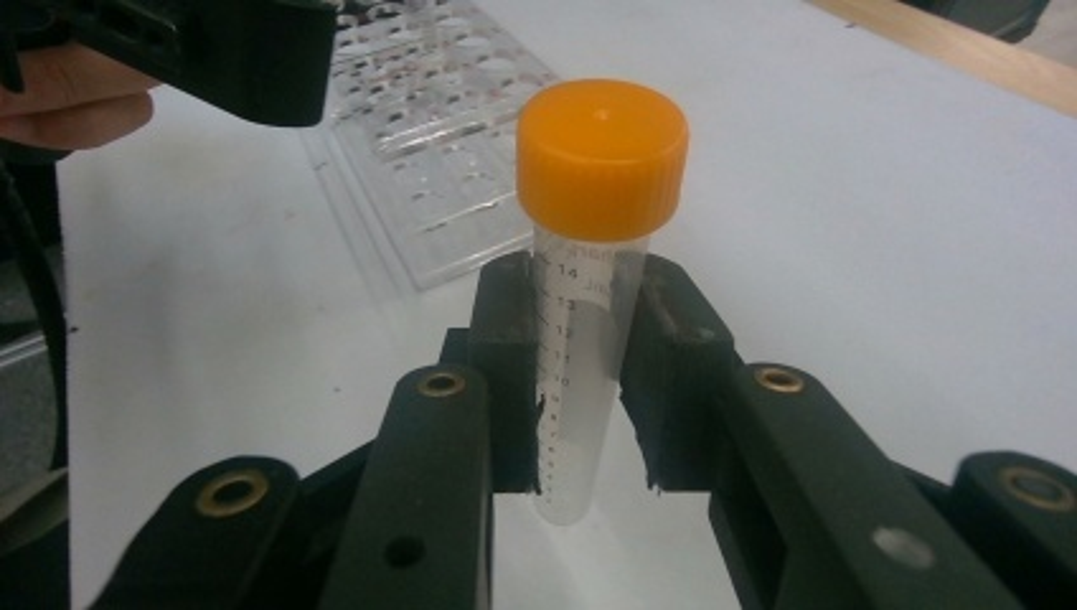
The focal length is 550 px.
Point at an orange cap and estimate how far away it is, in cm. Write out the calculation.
Pixel: (600, 130)
Edges: (602, 80), (602, 240)
Span in the image = 240 - 80 = 160 px
Physical span ≈ 1.8 cm
Depth = focal length · physical span / span in the image = 550 · 1.8 / 160 = 6.2 cm
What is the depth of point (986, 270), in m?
0.234
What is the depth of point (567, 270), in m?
0.072
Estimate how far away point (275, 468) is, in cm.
6.1
